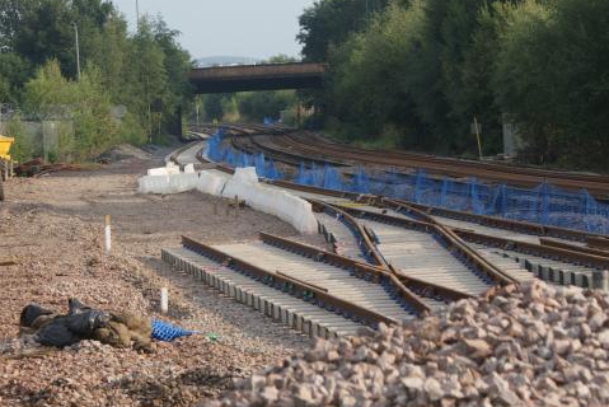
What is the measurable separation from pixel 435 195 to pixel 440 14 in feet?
120

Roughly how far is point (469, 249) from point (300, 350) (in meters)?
7.30

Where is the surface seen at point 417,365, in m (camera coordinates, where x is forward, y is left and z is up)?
(6.62, -0.64, -0.91)

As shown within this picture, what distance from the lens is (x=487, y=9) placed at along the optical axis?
5898 centimetres

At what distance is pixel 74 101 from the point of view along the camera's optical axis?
229 ft

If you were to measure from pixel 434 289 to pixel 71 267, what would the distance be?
8.03 metres

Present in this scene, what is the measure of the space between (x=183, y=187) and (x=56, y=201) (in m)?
4.89

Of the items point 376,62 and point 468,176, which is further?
point 376,62

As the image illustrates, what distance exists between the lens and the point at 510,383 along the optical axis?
20.2 ft

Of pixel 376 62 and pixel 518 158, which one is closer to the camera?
pixel 518 158

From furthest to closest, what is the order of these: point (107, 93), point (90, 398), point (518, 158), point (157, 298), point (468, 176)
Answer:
point (107, 93)
point (518, 158)
point (468, 176)
point (157, 298)
point (90, 398)

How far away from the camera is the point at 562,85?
4618 cm

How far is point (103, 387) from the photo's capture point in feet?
37.9

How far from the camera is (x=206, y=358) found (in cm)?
1332

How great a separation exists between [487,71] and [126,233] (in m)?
33.5

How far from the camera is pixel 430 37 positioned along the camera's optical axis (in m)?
67.7

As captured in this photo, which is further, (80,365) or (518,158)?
(518,158)

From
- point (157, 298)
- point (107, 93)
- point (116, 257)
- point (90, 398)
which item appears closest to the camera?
point (90, 398)

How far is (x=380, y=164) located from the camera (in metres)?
51.5

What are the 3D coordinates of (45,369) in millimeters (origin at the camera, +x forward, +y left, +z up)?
(12603, 2777, -1777)

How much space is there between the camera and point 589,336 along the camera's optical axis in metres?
6.90

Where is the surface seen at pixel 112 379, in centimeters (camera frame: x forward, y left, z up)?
(1194, 195, -179)

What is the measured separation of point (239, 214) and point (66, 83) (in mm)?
43382
